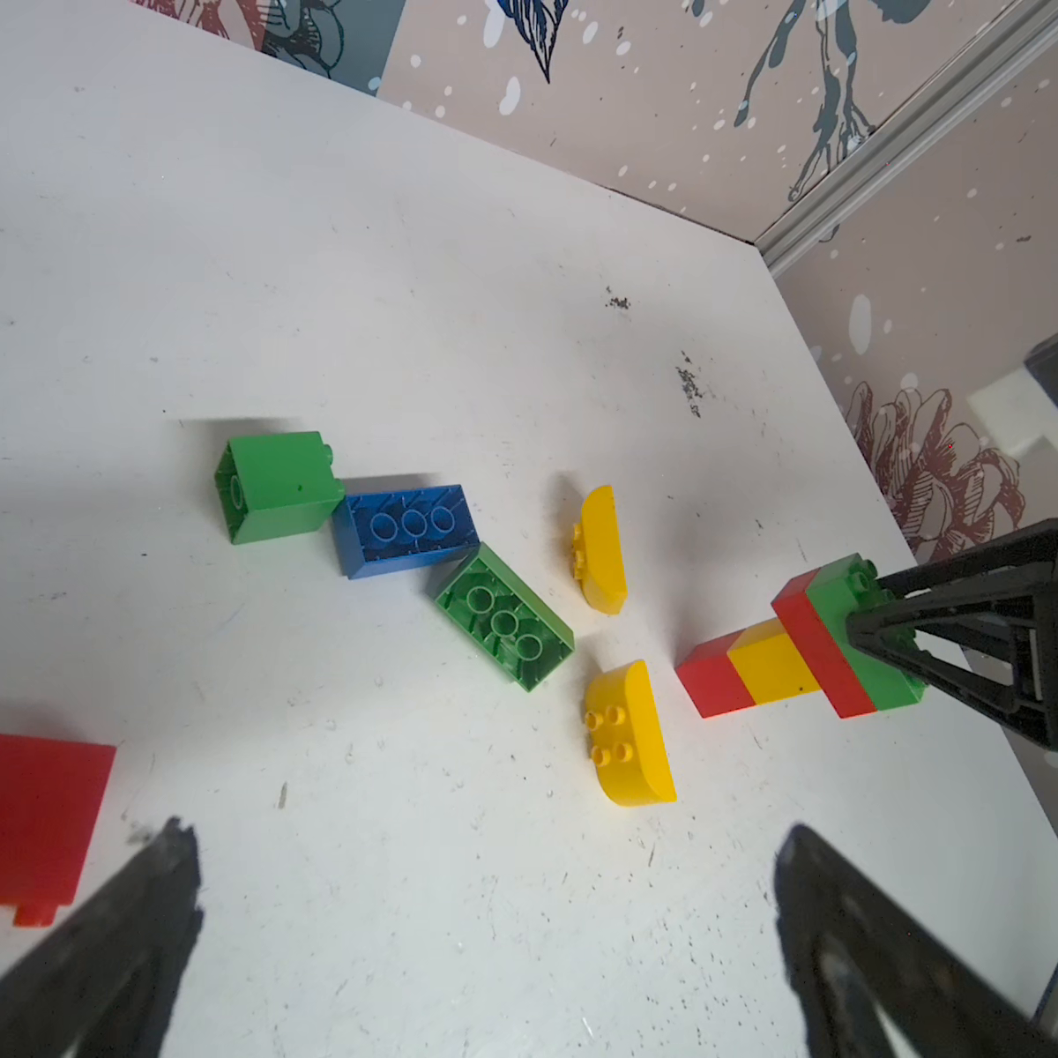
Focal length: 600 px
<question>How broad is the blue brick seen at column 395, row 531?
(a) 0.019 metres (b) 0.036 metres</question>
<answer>b</answer>
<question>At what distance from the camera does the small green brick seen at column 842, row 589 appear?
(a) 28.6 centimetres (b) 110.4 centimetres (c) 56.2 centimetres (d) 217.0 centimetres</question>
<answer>a</answer>
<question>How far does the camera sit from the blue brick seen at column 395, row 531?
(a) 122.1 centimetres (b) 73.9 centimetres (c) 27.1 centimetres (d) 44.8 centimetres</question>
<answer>c</answer>
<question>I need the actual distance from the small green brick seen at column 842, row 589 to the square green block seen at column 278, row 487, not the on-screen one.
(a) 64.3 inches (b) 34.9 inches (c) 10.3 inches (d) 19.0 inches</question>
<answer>c</answer>
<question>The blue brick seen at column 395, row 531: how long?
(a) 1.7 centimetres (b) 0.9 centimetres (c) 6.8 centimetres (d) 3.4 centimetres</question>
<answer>c</answer>
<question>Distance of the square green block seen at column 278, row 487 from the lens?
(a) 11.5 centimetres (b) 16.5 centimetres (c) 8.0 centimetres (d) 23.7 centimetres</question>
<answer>d</answer>
